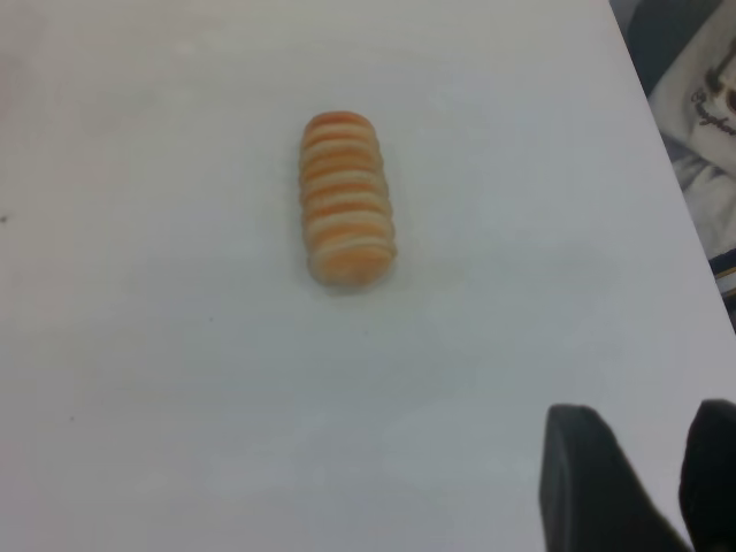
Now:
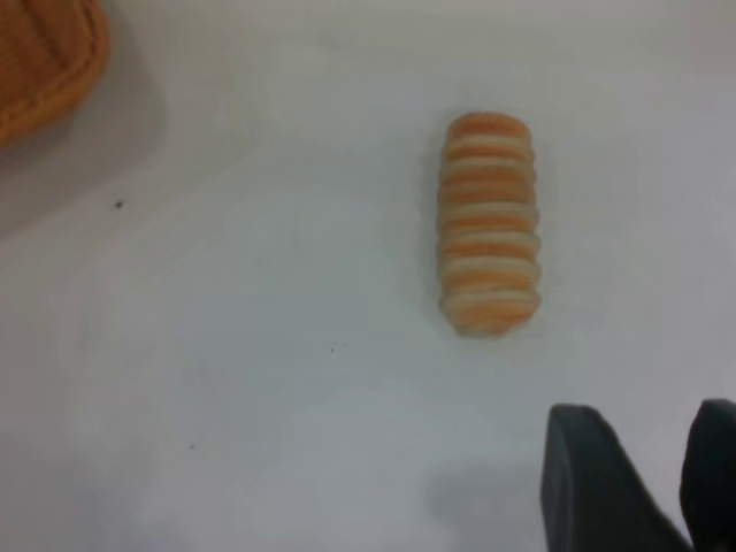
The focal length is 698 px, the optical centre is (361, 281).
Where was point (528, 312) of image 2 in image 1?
[386, 258]
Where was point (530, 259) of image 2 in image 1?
[383, 214]
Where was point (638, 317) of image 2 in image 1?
[486, 267]
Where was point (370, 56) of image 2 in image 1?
[235, 90]
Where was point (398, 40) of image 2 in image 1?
[259, 77]
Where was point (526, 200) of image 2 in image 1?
[374, 171]
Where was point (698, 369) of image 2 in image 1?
[543, 303]
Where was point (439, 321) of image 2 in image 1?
[311, 285]
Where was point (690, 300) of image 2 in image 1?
[528, 250]
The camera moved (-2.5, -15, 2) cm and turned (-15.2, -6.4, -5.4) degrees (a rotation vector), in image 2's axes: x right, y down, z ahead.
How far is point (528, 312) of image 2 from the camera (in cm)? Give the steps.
Same point in image 1: (386, 258)
Lens distortion: small
With the camera's turn undone = (386, 258) rotated by (15.2, 6.4, 5.4) degrees = (479, 72)
Shift in y = 72 − 312 = -240 px
Pixels from centre = 72 − 281 = -209 px
Depth = (focal length × move down − pixels from centre × move ahead) ÷ shift = (698 × (-15) − (-209) × 2) ÷ (-240) = (-10470 − (-418)) ÷ (-240) = -10052 ÷ (-240) = 41.9 cm
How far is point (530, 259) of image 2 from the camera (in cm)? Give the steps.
Same point in image 1: (383, 214)
Lens distortion: small
With the camera's turn undone = (383, 214) rotated by (15.2, 6.4, 5.4) degrees = (482, 22)
Shift in y = 22 − 259 = -237 px
Pixels from centre = 22 − 281 = -259 px
Depth = (focal length × move down − pixels from centre × move ahead) ÷ shift = (698 × (-15) − (-259) × 2) ÷ (-237) = (-10470 − (-518)) ÷ (-237) = -9952 ÷ (-237) = 42.0 cm
